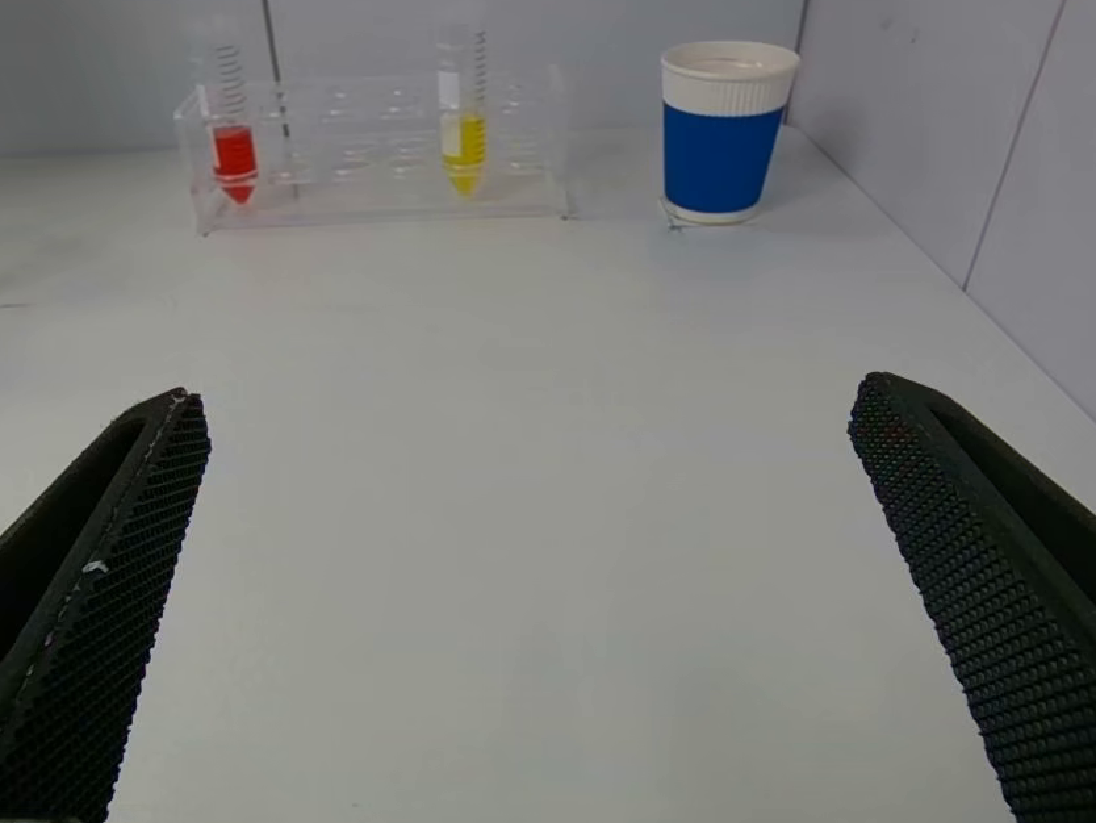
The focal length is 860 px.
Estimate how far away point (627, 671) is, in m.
0.264
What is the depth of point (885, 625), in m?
0.274
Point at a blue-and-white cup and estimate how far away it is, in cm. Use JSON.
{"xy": [728, 79], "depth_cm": 46.3}
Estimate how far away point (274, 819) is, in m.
0.230
